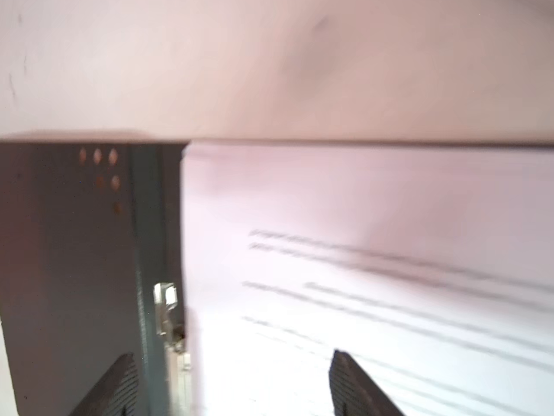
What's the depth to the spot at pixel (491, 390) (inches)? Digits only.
4.8
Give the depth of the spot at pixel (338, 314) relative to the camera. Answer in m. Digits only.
0.136
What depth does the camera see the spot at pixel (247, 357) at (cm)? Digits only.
15.9
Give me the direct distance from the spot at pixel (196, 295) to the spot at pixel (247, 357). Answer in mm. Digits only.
42
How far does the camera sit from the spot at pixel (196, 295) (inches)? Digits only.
6.5
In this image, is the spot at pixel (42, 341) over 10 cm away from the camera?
yes
